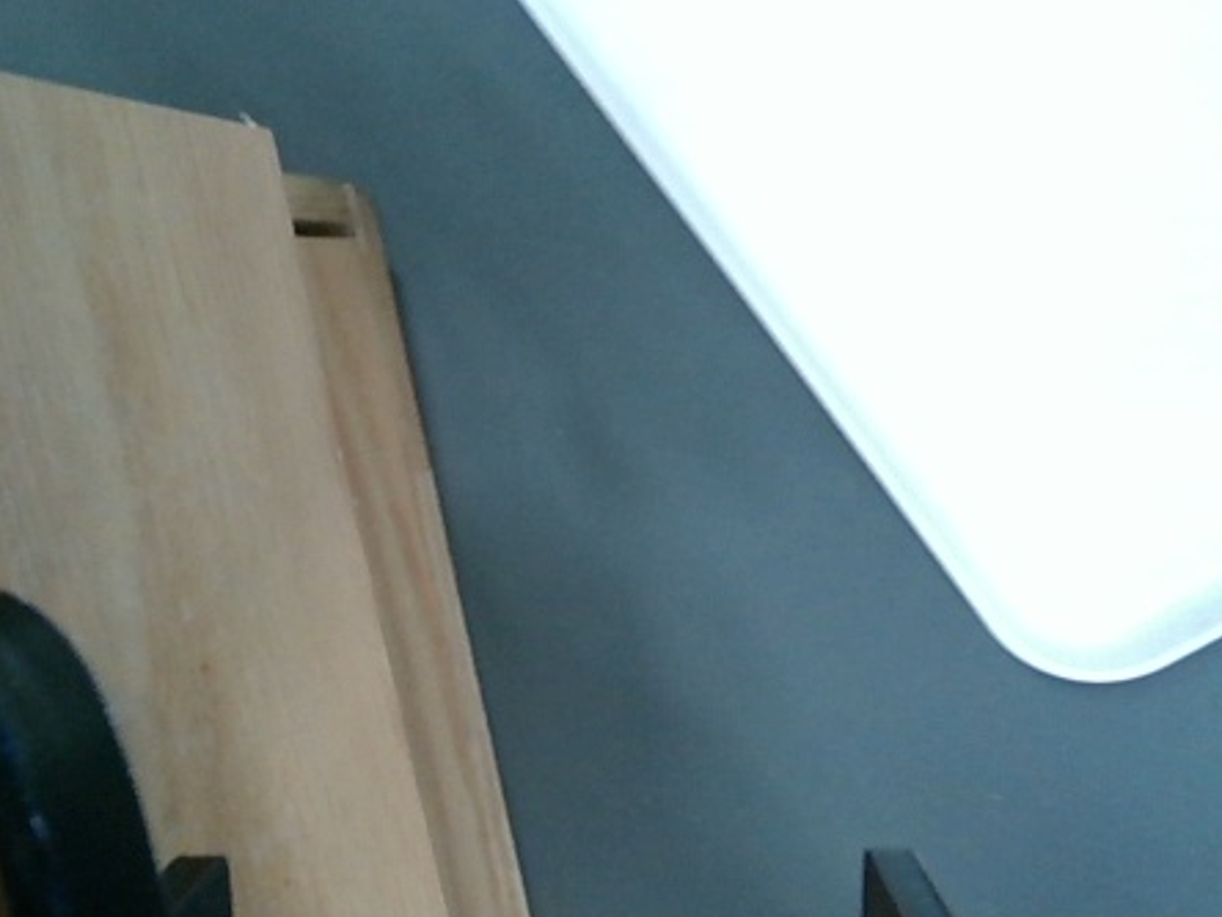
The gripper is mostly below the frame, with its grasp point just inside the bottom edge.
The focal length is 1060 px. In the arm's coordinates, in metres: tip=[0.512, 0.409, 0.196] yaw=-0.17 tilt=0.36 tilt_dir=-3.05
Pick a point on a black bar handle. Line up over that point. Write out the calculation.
Black bar handle: at (1, 758)
Going straight down, the gripper lands at: (800, 529)
Error right in the picture ≈ -0.027 m
Error up in the picture ≈ 0.042 m (as if seen from straight overhead; perspective puts the point's pixel below the landing spot)
Picture right, in the arm's axes = (cos(yaw), sin(yaw)) = (cos(-0.17), sin(-0.17)) = (0.986, -0.169)
Picture up, in the arm's axes = (-sin(yaw), cos(yaw)) = (0.169, 0.986)
Move = error right × picture right + error up × picture up = -0.027 × (0.986, -0.169) + 0.042 × (0.169, 0.986) = (-0.020, 0.046) m
New position = tip + move = (0.512, 0.409) + (-0.020, 0.046) = (0.492, 0.455) m
Distance to move = √((-0.020)² + 0.046²) = 0.050 m
Lined up before moving (within 0.02 m)? 0.050 ≥ 0.02, so no
